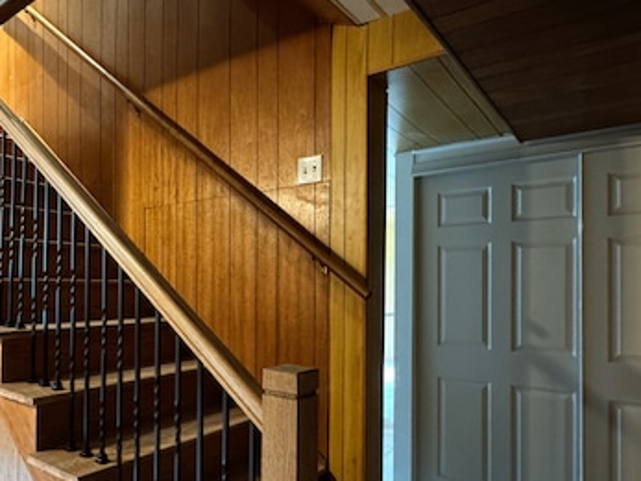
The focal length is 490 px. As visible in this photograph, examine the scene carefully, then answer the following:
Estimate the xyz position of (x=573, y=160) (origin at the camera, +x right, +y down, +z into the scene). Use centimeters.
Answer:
(125, -39, 288)

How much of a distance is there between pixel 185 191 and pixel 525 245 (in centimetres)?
187

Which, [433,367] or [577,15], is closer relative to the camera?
[577,15]

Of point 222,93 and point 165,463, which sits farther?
point 222,93

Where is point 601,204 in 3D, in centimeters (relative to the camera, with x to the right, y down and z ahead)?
(135, -15, 280)

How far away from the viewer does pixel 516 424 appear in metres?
2.89

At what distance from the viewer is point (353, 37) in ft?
6.98

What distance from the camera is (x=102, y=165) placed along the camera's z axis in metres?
2.94

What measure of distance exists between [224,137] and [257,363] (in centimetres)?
112

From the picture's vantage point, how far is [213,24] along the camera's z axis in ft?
8.40

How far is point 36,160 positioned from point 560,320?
263 centimetres

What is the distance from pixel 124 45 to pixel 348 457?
259 cm

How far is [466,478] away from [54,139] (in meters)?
3.41

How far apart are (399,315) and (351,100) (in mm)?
1554

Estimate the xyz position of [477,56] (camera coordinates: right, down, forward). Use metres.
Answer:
(0.50, -0.61, 1.87)

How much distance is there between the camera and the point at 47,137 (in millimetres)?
3265

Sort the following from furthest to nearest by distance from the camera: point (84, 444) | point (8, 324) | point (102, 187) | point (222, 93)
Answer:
1. point (102, 187)
2. point (222, 93)
3. point (8, 324)
4. point (84, 444)

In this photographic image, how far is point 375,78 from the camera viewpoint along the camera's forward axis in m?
2.10

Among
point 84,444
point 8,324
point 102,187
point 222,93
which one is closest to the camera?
point 84,444

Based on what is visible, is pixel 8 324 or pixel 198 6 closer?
pixel 8 324

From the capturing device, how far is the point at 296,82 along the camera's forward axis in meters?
2.28

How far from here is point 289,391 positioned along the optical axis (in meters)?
1.06

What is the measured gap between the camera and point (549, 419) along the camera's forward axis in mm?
2811
